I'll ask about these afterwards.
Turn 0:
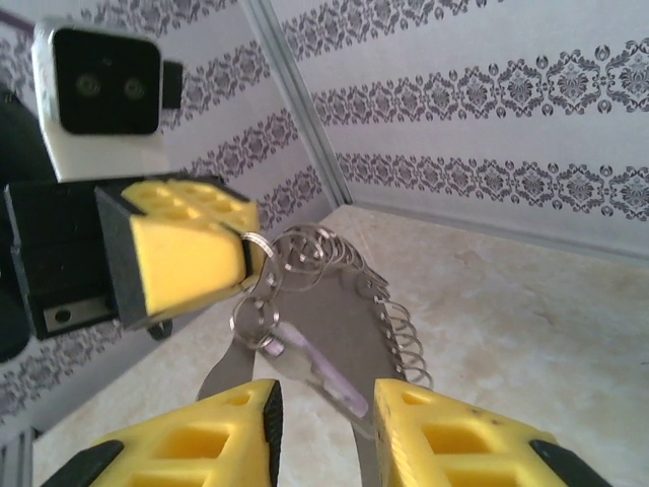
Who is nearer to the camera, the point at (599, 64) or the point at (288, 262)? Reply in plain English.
the point at (288, 262)
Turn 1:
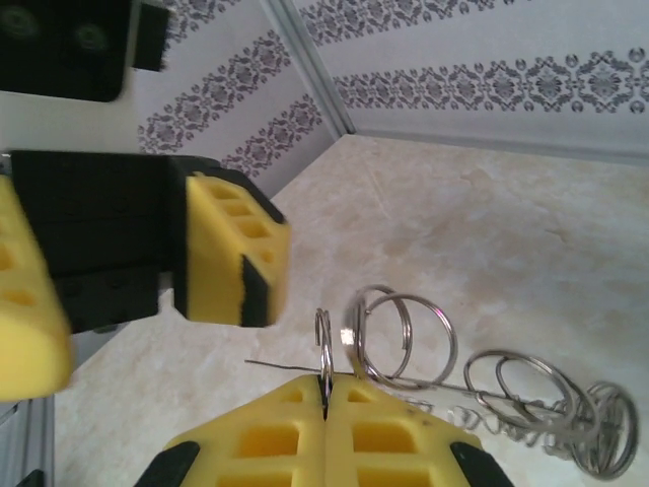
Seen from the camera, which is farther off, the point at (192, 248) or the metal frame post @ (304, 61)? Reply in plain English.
The metal frame post @ (304, 61) is further away.
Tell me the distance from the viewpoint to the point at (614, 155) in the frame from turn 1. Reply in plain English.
Maybe 45.6 cm.
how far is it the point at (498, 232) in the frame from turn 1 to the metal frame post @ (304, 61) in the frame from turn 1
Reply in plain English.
Estimated: 53.3 cm.
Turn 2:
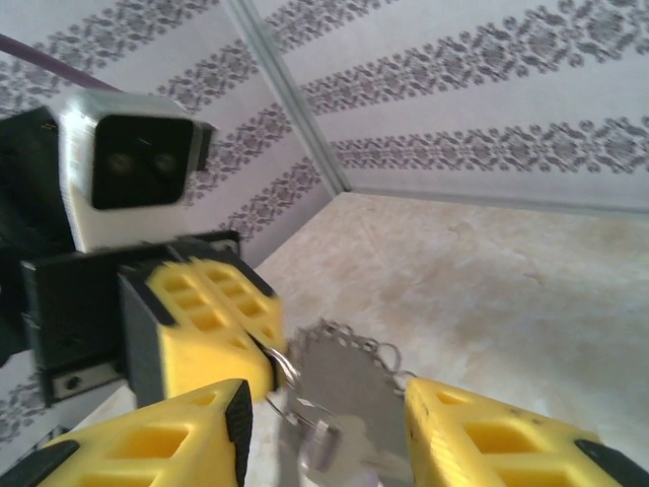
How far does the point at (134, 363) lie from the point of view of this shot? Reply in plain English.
15.6 cm or so.
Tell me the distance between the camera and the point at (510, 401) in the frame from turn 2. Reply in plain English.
About 35.5 cm from the camera.
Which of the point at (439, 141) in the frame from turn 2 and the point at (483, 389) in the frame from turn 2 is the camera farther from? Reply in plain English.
The more distant is the point at (439, 141) in the frame from turn 2.
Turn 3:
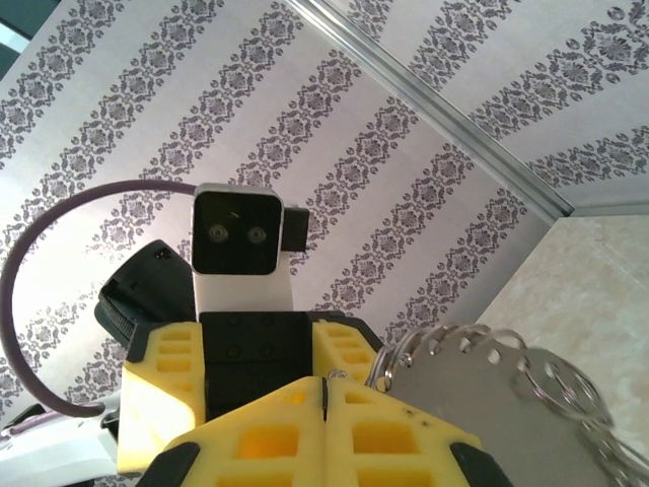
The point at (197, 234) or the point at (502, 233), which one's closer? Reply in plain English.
Going with the point at (197, 234).
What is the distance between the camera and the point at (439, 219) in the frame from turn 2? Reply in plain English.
Around 63.1 cm.
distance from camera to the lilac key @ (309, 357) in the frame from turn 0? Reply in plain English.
13.7 cm from the camera.
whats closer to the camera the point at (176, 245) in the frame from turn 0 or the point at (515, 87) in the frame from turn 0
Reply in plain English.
The point at (176, 245) in the frame from turn 0.
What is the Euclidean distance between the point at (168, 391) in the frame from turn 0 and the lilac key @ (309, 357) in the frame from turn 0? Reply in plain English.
roughly 55.2 cm
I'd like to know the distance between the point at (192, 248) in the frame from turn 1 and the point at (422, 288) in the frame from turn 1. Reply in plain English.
About 32.9 cm.
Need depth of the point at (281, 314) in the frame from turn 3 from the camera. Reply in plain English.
Maybe 19.8 cm.
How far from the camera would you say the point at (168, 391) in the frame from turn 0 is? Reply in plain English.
Maybe 60.4 cm.
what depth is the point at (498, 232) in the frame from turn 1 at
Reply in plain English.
That's 43.7 cm.
